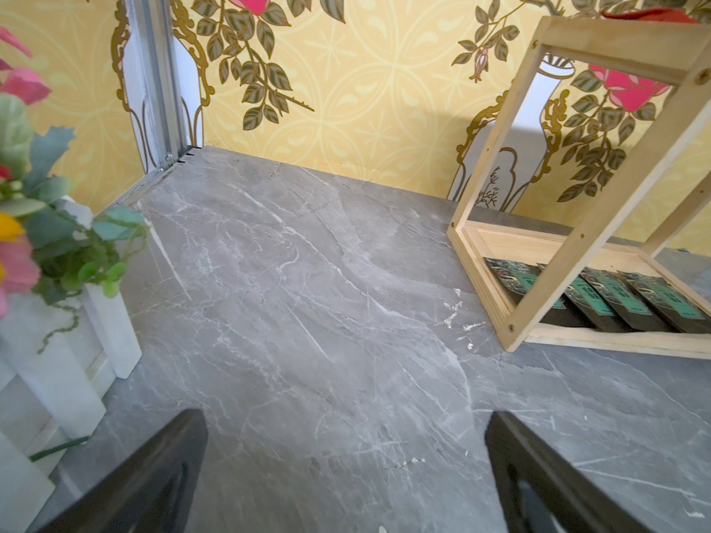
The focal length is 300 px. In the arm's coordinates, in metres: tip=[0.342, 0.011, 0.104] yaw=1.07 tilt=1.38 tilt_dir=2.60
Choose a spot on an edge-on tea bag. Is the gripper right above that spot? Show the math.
Edge-on tea bag: at (633, 309)
Going straight down, the gripper lands at: (304, 523)
Error right in the picture ≈ 0.328 m
Error up in the picture ≈ 0.171 m
Picture right, in the arm's axes = (cos(yaw), sin(yaw)) = (cos(1.07), sin(1.07)) = (0.480, 0.877)
Picture up, in the arm's axes = (-sin(yaw), cos(yaw)) = (-0.877, 0.480)
Move = error right × picture right + error up × picture up = 0.328 × (0.480, 0.877) + 0.171 × (-0.877, 0.480) = (0.007, 0.370) m
New position = tip + move = (0.342, 0.011) + (0.007, 0.370) = (0.349, 0.381) m
Distance to move = √(0.007² + 0.370²) = 0.370 m
Lined up (within 0.02 m)? 0.370 ≥ 0.02, so no
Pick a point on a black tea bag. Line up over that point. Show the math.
Black tea bag: at (680, 312)
Going straight down, the gripper lands at: (304, 523)
Error right in the picture ≈ 0.397 m
Error up in the picture ≈ 0.180 m
Picture right, in the arm's axes = (cos(yaw), sin(yaw)) = (cos(1.07), sin(1.07)) = (0.480, 0.877)
Picture up, in the arm's axes = (-sin(yaw), cos(yaw)) = (-0.877, 0.480)
Move = error right × picture right + error up × picture up = 0.397 × (0.480, 0.877) + 0.180 × (-0.877, 0.480) = (0.033, 0.435) m
New position = tip + move = (0.342, 0.011) + (0.033, 0.435) = (0.375, 0.446) m
Distance to move = √(0.033² + 0.435²) = 0.436 m
Lined up before the move (within 0.02 m)? 0.436 ≥ 0.02, so no
